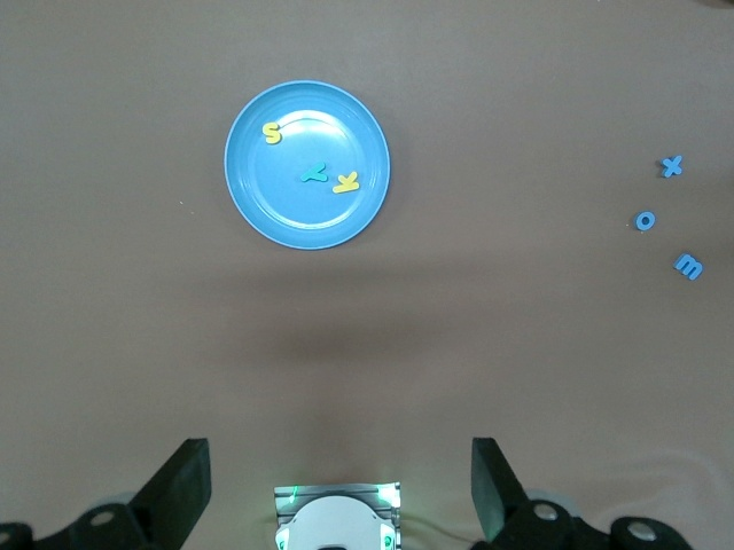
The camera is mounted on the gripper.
does the camera sit more than 30 centimeters from the spot at [716, 391]
=> yes
Work out how far the spot at [489, 501] is from the spot at [46, 230]. Answer in centimetres. Roughly is fine.
=> approximately 63 centimeters
Please give distance of the spot at [716, 391] from the spot at [481, 102]. Answer in centimetres. Roughly is fine.
=> approximately 57 centimeters
What's the depth of the spot at [481, 102] in this frame? Answer in centimetres. Roughly is fine.
=> approximately 54 centimeters
The spot at [46, 230] is how far from the camera? Answer in centimetres. Roughly is fine.
=> approximately 56 centimeters
